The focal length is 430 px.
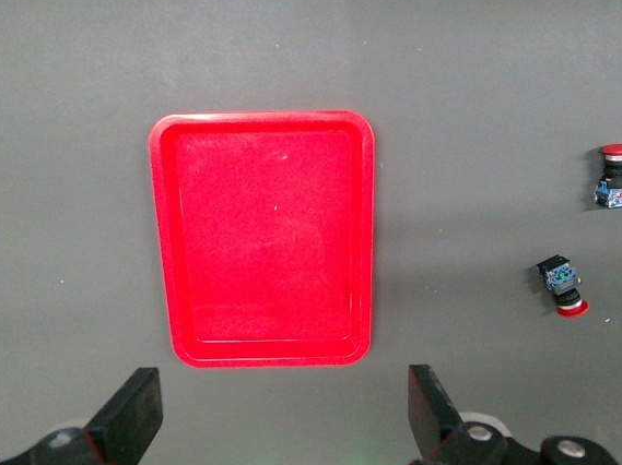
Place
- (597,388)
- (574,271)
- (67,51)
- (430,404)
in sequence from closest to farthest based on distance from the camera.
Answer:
(430,404) → (67,51) → (574,271) → (597,388)

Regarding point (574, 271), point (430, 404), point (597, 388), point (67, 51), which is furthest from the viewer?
point (597, 388)

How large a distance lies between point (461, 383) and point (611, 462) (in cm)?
57.4

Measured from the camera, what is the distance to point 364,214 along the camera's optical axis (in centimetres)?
52.9

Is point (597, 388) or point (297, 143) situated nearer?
point (297, 143)

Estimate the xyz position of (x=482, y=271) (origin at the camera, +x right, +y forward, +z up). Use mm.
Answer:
(233, 573, -53)

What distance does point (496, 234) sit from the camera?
1.834ft

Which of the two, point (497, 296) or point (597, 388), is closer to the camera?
point (497, 296)

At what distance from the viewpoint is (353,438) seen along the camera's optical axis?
0.641 metres

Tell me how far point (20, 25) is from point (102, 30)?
0.094m

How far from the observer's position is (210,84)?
50.5cm

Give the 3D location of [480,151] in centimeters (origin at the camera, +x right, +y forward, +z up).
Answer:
(21.3, 52.9, 10.2)

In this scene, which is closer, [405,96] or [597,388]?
[405,96]

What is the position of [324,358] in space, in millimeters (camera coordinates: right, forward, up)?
(18, 577, -172)

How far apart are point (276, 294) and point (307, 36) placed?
1.071 feet

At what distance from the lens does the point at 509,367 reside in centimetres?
61.2

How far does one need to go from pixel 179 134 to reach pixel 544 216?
0.479 metres

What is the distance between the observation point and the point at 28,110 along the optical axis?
0.511 m

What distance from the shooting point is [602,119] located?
521 millimetres

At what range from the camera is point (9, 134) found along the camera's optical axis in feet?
1.702

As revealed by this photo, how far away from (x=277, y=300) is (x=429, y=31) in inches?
15.22

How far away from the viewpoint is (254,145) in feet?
1.716

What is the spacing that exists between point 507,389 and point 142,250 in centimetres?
55.8
